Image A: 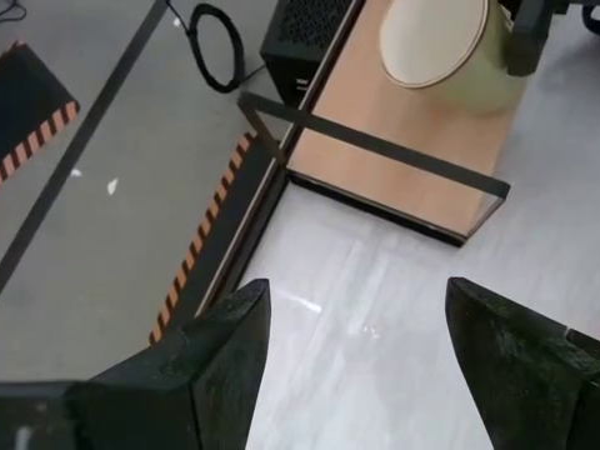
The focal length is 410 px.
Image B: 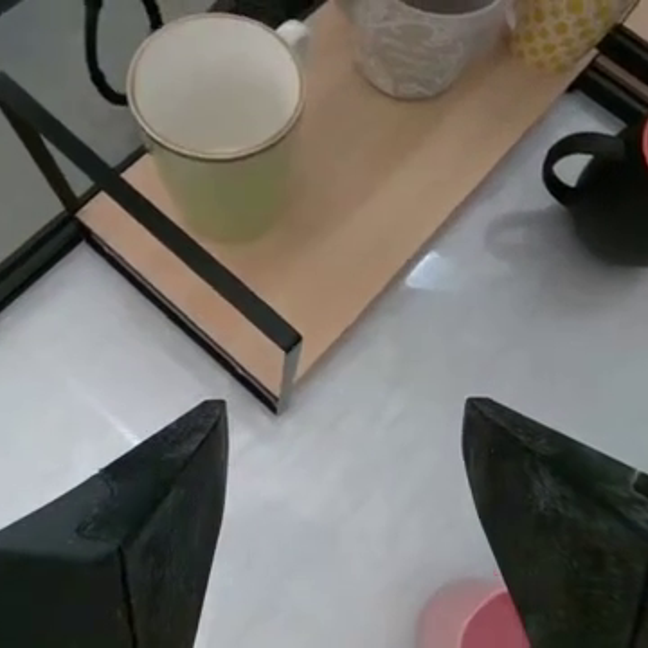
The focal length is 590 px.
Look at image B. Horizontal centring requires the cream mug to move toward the right.
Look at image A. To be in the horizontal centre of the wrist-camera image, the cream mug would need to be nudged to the left.
